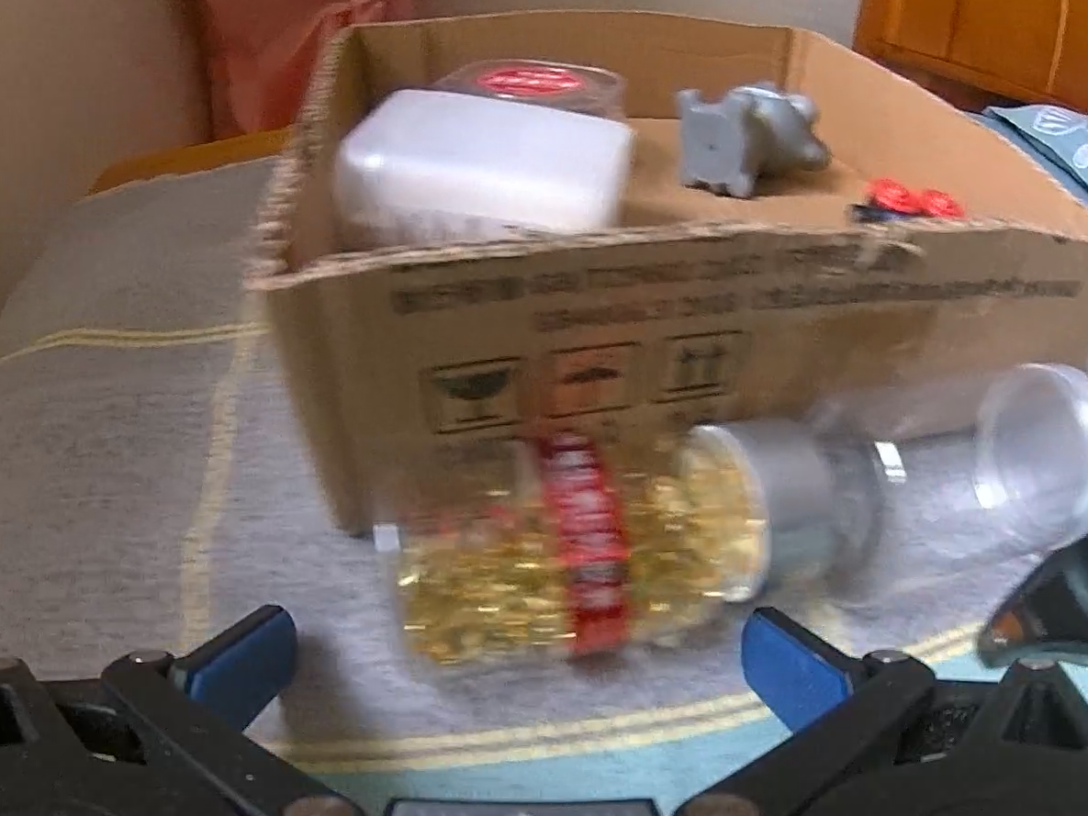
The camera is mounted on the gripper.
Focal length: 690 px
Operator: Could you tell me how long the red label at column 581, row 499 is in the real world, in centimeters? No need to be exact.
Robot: 4
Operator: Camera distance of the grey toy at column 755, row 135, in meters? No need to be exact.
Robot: 0.24
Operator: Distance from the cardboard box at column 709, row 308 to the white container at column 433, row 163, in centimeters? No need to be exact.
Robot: 10
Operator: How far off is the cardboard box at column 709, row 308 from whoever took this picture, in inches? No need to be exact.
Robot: 5
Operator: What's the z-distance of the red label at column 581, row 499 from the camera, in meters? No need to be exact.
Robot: 0.12
